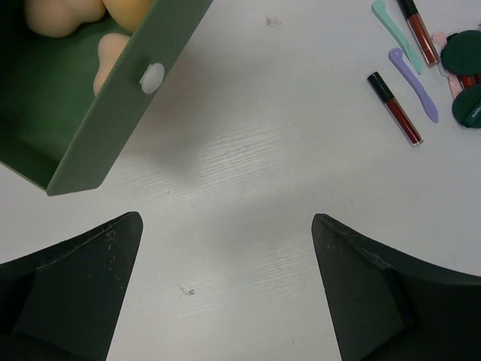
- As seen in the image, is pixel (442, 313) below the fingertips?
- Yes.
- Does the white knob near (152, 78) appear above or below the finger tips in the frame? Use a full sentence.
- The white knob near (152, 78) appears above the finger tips in the frame.
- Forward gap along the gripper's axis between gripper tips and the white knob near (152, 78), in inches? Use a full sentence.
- Counting only the direction the gripper points, the white knob near (152, 78) is ahead of the jaw tips by 3.5 in.
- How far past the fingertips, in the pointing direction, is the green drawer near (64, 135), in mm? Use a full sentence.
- Only counting the approach direction, the green drawer near (64, 135) is forward of the fingertip plane by 88 mm.
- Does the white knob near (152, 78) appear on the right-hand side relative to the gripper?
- no
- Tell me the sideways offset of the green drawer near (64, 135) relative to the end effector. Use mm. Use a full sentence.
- The lateral shift required before the jaws line up with the green drawer near (64, 135) is 128 mm left.
